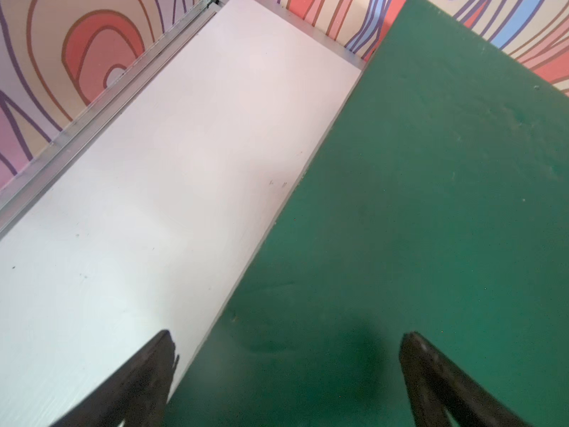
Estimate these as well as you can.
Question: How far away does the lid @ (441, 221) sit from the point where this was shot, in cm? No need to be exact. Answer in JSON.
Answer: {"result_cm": 12}

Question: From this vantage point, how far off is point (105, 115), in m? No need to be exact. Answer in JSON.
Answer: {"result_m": 0.28}

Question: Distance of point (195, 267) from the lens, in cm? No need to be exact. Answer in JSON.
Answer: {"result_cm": 21}

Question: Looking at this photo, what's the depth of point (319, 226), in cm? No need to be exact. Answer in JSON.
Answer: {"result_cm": 11}

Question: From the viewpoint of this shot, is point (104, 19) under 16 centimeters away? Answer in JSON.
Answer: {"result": false}

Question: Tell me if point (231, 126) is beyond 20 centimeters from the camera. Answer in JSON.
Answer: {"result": true}

